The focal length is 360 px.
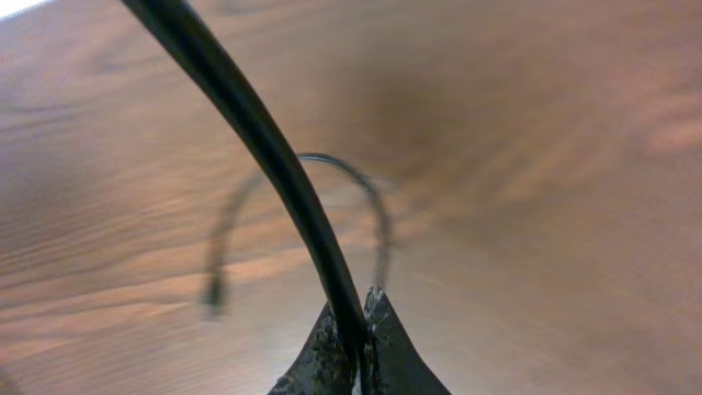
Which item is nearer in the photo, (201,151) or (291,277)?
(291,277)

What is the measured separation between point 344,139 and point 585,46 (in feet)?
0.69

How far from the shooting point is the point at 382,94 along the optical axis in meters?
0.30

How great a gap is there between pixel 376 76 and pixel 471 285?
0.613ft

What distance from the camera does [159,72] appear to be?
1.107 ft

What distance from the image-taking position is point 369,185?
0.29 meters

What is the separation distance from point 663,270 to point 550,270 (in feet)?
0.24

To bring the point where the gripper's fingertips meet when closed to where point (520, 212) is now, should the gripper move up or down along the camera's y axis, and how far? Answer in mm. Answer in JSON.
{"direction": "up", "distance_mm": 23}

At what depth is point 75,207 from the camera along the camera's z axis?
0.32 metres

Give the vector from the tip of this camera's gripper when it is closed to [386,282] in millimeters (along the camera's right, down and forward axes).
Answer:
(29, 30, 173)

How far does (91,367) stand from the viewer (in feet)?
0.93

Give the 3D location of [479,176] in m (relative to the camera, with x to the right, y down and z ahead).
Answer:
(0.103, -0.015, 0.276)

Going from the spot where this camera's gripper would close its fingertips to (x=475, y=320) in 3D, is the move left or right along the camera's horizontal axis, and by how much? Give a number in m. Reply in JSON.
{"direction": "right", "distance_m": 0.092}

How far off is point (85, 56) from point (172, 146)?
0.485ft

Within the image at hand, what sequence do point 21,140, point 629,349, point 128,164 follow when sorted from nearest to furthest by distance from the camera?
point 629,349 < point 128,164 < point 21,140

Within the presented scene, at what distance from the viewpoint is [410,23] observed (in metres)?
0.31

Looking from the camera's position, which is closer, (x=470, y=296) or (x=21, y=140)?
(x=470, y=296)

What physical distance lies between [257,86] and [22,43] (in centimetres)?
26.8

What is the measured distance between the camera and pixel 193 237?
0.30 metres

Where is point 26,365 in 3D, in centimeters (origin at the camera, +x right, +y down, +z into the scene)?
(-26.4, 14.0, 29.1)

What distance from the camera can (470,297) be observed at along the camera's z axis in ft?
0.84

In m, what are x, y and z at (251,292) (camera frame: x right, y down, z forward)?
(-0.076, 0.076, 0.280)

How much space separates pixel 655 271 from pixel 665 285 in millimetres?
11

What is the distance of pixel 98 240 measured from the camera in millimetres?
308

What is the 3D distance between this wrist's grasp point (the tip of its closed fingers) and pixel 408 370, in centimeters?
3.7

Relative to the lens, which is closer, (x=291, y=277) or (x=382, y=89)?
(x=291, y=277)

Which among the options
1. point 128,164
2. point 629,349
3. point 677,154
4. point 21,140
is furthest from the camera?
point 21,140
